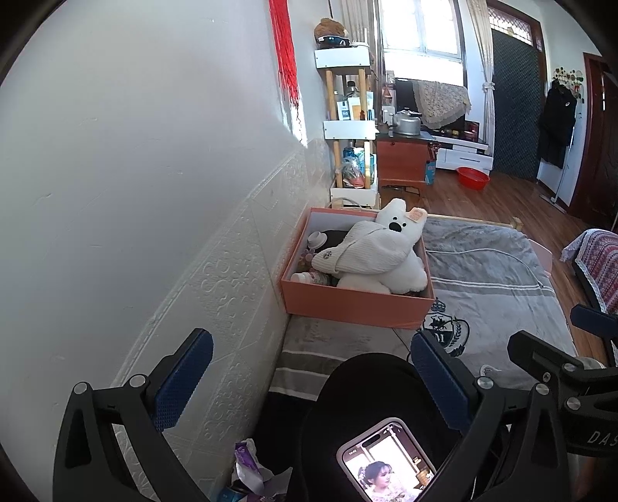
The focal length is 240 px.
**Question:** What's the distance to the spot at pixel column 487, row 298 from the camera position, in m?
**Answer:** 0.546 m

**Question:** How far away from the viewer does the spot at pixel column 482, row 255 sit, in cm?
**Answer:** 67.1 cm

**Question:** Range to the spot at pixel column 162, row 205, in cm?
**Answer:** 20.3 cm

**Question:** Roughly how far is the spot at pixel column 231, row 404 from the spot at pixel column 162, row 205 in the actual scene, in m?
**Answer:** 0.324 m

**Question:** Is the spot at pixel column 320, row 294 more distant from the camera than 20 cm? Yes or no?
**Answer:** Yes

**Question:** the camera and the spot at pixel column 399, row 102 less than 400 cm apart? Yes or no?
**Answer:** Yes

